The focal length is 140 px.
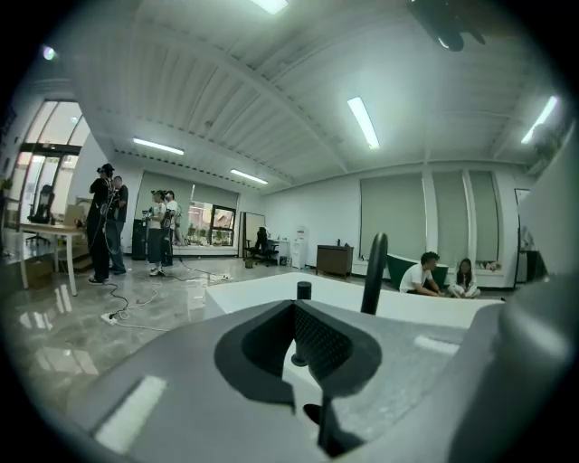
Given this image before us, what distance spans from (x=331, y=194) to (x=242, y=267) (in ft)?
12.20

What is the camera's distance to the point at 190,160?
12.154ft

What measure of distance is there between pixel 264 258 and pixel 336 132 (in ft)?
14.81

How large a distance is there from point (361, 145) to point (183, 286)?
15.793 ft

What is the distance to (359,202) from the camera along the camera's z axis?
3805 millimetres

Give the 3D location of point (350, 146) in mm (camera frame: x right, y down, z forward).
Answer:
(1471, -2111, 2915)

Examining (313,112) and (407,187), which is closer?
(313,112)

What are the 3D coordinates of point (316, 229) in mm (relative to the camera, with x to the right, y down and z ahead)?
(866, -88, 4677)

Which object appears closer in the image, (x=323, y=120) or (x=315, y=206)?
(x=323, y=120)

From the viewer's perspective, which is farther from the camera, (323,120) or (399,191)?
(399,191)

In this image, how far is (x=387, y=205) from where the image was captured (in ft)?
10.90

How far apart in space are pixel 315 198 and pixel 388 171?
8.246ft

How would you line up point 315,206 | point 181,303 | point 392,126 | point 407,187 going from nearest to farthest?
point 181,303
point 392,126
point 407,187
point 315,206

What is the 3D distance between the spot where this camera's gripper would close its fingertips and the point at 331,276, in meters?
3.95

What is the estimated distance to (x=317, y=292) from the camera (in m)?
0.85

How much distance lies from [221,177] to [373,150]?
5.53m

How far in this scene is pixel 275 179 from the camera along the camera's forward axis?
525.0 centimetres

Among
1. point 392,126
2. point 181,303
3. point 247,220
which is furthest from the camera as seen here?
point 247,220

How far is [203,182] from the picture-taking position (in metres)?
4.65

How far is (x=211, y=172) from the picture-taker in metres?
4.69

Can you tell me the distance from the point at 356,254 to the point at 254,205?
190.30 inches

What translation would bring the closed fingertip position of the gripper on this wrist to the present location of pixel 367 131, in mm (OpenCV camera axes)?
(1362, -1854, 1823)

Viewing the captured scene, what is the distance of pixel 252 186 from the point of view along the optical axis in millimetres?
6193

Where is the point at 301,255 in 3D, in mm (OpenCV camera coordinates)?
(366, 828, 4701)

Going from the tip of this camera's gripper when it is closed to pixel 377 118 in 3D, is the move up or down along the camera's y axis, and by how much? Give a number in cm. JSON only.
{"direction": "up", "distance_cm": 220.7}

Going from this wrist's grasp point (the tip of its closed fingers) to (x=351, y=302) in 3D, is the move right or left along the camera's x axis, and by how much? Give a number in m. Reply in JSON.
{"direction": "right", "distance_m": 0.354}

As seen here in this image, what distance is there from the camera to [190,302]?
5.020ft
